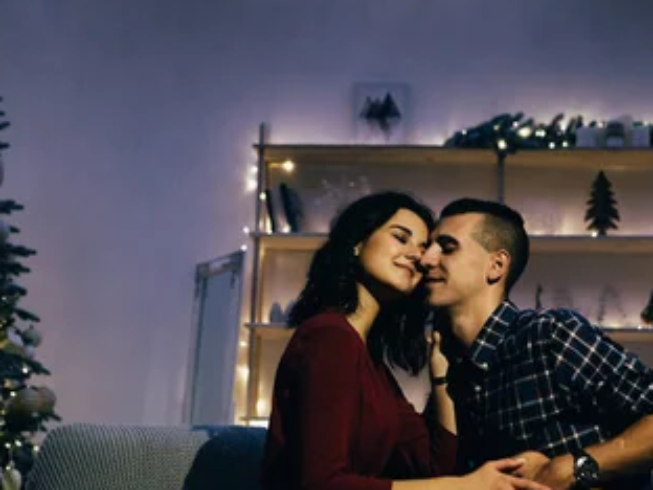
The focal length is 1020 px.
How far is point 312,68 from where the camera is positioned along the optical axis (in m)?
5.58

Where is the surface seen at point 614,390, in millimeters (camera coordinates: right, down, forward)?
(567, 287, 1991)

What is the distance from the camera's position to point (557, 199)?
17.4 ft

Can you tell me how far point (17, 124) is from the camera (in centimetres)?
569

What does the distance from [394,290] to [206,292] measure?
3226 millimetres

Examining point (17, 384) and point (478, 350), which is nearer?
point (478, 350)

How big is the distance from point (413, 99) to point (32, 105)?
2.09 m

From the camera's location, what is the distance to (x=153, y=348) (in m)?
5.45

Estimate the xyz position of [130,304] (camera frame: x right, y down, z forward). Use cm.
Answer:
(-104, 32, 550)

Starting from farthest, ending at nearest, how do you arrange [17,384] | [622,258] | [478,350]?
1. [622,258]
2. [17,384]
3. [478,350]

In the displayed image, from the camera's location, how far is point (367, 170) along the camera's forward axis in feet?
17.8

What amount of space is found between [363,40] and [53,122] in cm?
175

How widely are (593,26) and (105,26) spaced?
2681 mm

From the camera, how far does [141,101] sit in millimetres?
5670

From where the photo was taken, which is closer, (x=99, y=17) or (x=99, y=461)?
(x=99, y=461)

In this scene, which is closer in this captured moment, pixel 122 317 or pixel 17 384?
pixel 17 384

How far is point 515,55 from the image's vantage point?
18.0 ft

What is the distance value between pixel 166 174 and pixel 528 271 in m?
2.00

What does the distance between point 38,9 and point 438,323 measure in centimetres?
422

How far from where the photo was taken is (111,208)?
18.3 feet

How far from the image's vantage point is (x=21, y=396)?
13.0 ft

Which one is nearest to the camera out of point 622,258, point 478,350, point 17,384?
point 478,350

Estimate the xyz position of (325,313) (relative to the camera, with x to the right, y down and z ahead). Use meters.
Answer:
(0.00, 0.15, 2.18)
